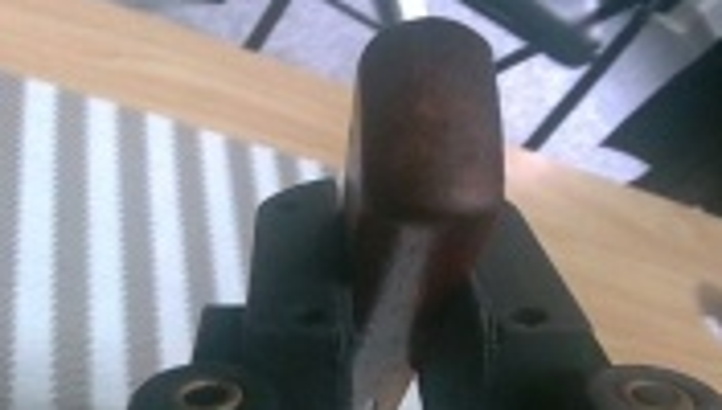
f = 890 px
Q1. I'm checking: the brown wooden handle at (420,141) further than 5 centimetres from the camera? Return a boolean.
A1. True

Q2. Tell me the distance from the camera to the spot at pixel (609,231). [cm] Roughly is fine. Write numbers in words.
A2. Forty-nine centimetres.

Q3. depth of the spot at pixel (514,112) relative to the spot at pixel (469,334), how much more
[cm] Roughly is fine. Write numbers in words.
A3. One hundred sixty-two centimetres.

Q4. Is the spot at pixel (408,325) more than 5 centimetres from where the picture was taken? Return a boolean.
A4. True

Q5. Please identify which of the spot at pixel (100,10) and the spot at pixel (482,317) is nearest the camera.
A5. The spot at pixel (482,317).

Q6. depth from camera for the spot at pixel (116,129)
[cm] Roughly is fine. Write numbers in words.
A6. Thirty-two centimetres.

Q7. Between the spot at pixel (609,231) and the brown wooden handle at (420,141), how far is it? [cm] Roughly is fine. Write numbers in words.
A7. Forty-three centimetres.

